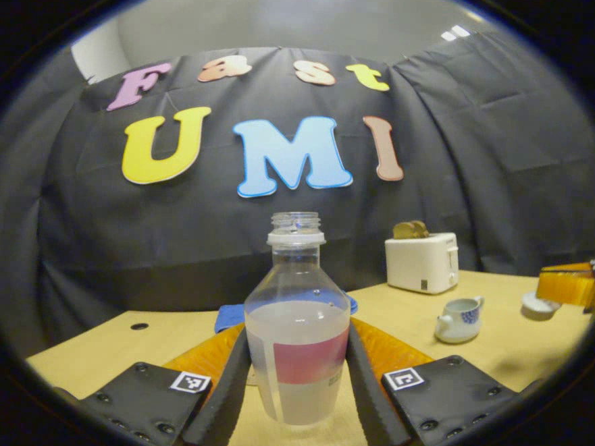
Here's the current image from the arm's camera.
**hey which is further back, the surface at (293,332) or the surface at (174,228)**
surface at (174,228)

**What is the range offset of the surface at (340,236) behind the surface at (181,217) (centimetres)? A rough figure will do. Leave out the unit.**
8

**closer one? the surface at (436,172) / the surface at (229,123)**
surface at (229,123)

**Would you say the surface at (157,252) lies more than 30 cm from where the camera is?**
Yes.

